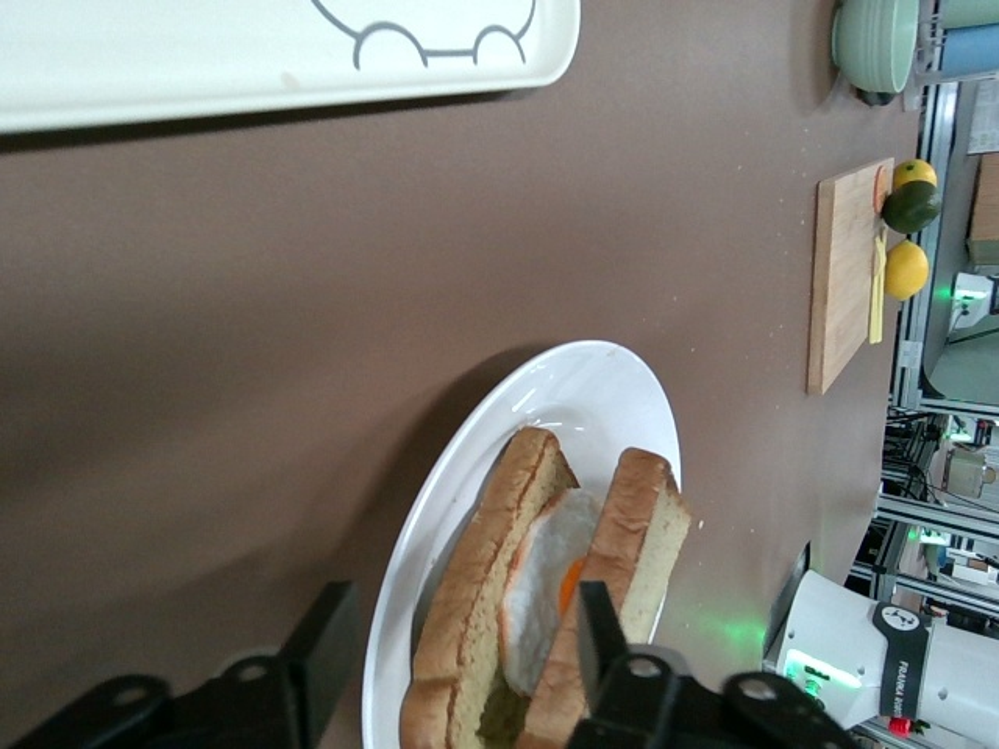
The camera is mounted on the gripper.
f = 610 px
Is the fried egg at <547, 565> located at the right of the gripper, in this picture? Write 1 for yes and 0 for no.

1

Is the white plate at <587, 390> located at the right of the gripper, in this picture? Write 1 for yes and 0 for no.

1

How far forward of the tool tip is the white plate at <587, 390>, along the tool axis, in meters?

0.121 m

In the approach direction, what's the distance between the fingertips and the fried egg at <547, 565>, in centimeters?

8.1 cm

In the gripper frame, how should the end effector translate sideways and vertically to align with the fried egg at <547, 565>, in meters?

right: 0.028 m and down: 0.020 m

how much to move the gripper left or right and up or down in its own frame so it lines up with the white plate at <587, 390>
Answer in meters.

right: 0.049 m and up: 0.047 m

